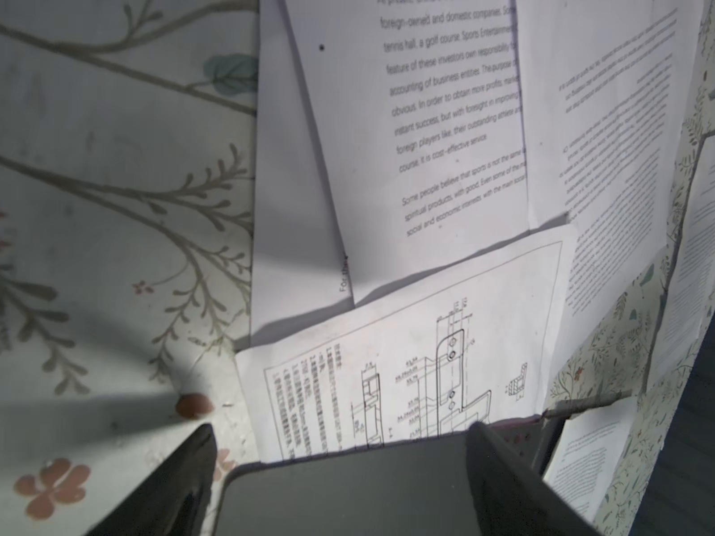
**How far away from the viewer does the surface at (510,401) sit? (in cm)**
roughly 21.7 cm

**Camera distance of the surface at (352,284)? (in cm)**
roughly 12.1 cm

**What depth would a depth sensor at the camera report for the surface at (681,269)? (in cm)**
roughly 37.3 cm

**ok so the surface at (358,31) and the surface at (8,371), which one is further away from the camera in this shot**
the surface at (358,31)

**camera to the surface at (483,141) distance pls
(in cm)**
roughly 14.4 cm

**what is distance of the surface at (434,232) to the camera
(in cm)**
roughly 13.9 cm

